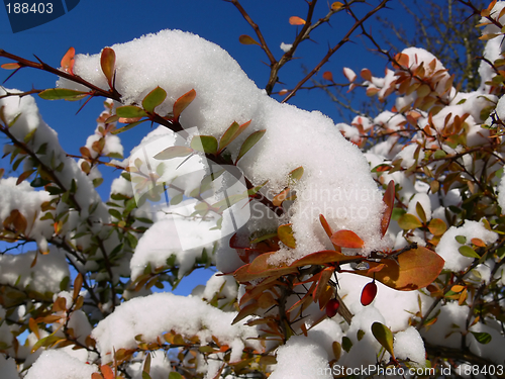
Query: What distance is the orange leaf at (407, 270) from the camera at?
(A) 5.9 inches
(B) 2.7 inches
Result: A
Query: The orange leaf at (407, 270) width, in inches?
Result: 0.6 inches
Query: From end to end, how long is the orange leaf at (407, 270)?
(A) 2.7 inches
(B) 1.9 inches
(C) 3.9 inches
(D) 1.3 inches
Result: D
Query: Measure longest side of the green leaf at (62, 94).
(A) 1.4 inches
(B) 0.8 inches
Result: B
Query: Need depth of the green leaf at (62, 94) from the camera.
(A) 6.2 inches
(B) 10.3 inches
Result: A
